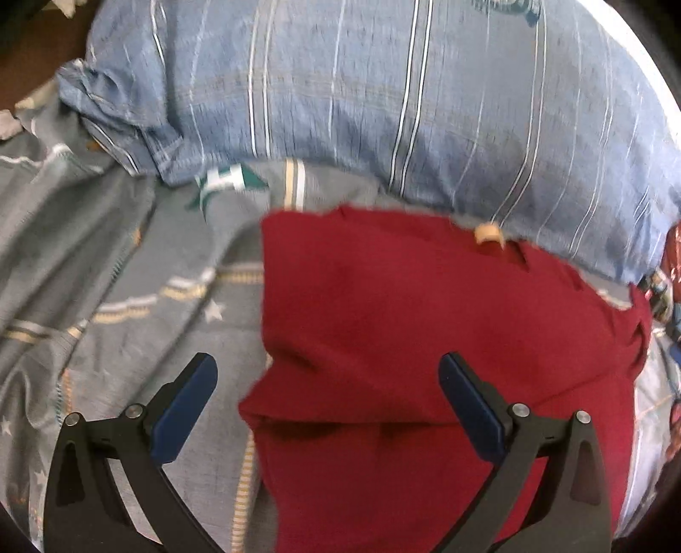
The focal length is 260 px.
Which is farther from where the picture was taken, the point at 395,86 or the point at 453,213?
the point at 453,213

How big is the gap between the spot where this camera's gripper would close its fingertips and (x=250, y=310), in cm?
6.0

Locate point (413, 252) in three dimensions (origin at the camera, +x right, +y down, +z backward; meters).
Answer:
(0.058, -0.017, -0.174)

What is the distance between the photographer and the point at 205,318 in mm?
153

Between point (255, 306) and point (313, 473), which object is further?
point (255, 306)

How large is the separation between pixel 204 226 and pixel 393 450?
219mm

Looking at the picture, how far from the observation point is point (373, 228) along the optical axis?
0.589 feet

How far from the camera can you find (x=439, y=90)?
18.8cm

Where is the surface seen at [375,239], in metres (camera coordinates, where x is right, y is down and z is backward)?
(0.031, -0.026, -0.172)

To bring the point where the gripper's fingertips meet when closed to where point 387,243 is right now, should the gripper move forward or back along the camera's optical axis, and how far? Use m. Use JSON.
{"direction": "forward", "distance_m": 0.042}

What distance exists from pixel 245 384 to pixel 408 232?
0.531 ft

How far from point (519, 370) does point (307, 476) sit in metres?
0.144

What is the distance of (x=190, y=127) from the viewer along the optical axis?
22.2cm

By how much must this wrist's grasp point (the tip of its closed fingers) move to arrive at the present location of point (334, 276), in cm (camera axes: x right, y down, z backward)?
(0.3, -3.5, -1.9)

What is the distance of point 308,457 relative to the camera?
9.7 centimetres

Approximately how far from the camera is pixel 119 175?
18.3 cm

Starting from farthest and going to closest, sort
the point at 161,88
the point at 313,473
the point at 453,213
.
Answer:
the point at 453,213
the point at 161,88
the point at 313,473

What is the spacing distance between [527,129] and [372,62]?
18.5 centimetres

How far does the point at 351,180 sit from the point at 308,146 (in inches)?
2.09

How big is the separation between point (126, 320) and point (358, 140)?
251mm

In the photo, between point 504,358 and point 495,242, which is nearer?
point 504,358

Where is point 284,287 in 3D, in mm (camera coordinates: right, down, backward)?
(-24, 5, -143)

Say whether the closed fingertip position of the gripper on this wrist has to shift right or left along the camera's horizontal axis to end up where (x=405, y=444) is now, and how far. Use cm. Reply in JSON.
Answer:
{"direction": "right", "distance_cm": 3.9}

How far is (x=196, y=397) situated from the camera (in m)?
0.082

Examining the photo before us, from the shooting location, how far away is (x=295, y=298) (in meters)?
0.141

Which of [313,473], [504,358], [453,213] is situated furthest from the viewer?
[453,213]

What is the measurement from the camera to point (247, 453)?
0.105 m
